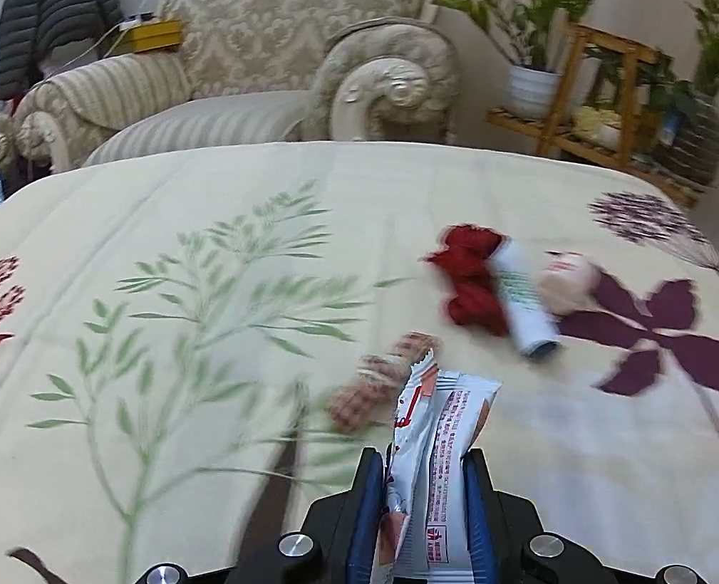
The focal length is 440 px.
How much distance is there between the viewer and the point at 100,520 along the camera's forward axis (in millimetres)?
131

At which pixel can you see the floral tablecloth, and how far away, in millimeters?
[138,394], 180 millimeters

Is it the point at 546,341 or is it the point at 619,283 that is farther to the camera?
the point at 619,283

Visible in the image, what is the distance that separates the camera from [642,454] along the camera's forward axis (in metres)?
0.14

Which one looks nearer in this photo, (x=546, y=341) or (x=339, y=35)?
(x=546, y=341)

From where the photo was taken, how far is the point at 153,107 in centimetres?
131.4

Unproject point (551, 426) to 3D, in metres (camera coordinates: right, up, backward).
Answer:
(0.077, -0.054, -0.159)

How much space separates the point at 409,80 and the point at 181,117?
0.60m

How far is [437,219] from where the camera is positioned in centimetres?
29.5

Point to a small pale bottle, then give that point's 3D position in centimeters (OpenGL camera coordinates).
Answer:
(569, 284), at (10.4, 0.6, -20.3)

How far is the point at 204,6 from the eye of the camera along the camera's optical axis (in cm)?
135.5

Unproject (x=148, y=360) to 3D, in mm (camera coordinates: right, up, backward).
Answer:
(-105, -30, -197)

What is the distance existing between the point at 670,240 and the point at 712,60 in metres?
0.76

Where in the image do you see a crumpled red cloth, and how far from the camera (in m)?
[469,284], 0.209 m

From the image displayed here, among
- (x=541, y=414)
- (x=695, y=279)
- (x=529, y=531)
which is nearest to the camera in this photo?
(x=529, y=531)

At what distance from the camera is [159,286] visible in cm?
24.5

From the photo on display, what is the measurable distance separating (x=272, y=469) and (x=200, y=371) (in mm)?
64

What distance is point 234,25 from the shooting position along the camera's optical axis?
53.65 inches

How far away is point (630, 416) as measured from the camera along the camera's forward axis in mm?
159

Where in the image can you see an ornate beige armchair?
(281,60)

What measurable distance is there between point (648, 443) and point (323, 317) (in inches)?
6.38
